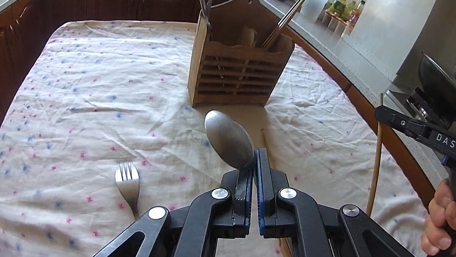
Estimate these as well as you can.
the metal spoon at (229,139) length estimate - 3.6 cm
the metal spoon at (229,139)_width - 2.0 cm
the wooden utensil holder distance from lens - 30.2 cm
